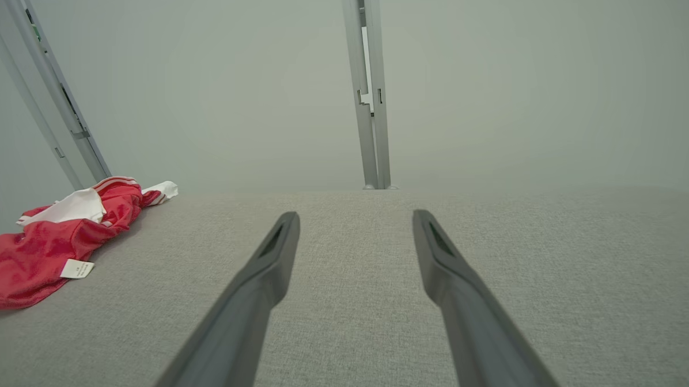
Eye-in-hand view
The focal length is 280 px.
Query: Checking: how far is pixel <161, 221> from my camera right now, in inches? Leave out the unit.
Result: 19.6
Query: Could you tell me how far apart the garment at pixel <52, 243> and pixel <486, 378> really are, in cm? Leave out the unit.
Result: 54.9
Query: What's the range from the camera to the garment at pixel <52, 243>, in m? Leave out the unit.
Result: 0.383
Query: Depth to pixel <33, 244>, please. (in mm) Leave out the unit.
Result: 375
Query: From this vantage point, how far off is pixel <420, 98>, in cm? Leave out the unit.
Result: 69.3
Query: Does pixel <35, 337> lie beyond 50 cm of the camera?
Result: No
